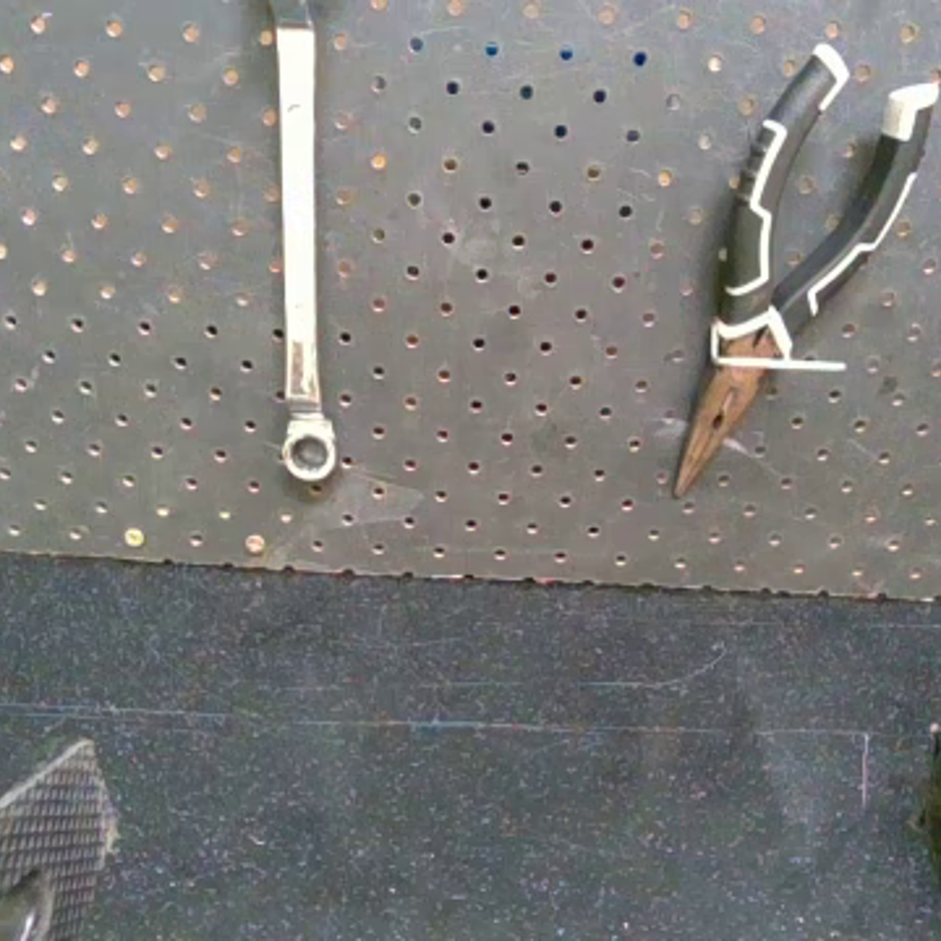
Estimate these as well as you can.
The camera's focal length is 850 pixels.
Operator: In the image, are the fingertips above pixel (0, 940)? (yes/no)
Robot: Yes.
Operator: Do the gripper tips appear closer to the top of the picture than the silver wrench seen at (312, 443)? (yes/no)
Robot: No.
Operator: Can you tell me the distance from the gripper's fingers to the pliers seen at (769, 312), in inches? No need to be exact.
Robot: The gap is 10 in.
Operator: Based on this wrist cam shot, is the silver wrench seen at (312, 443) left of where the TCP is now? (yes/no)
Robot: yes
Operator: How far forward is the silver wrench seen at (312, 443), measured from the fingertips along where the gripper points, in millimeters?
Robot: 240 mm forward.
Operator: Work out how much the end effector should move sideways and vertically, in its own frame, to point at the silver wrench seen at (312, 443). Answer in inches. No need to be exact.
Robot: Go 4 in left and 3 in down.
